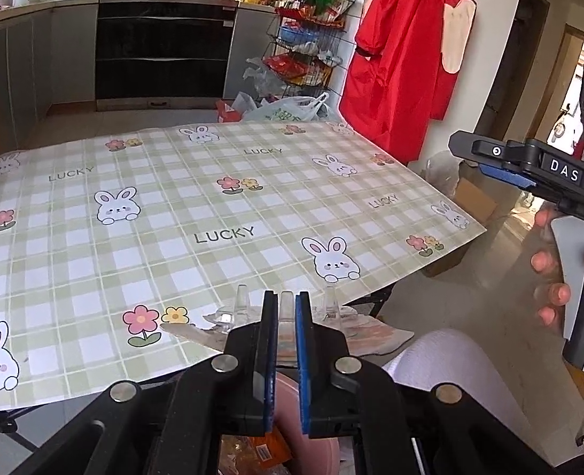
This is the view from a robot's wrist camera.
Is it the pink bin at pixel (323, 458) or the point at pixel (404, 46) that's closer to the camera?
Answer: pink bin
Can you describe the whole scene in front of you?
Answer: I'm in an indoor space facing a table with a pale checked, bunny-patterned cover, and my gripper is at the bottom of the view. Plastic bags and red fabric are beyond the table, and another dark gripper-like device is at the right with fingers visible beside it. Below the table's near edge there is a round pink container with some items inside.
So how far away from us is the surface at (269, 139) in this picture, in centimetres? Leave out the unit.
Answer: 76.6
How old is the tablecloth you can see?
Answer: I can't tell its age from the photo.
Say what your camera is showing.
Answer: A table covered with a checked cloth printed with bunnies, flowers and the word LUCKY, with gripper parts in front of it and red fabric hanging beyond it.
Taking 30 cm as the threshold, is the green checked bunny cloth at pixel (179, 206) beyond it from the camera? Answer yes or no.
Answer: yes
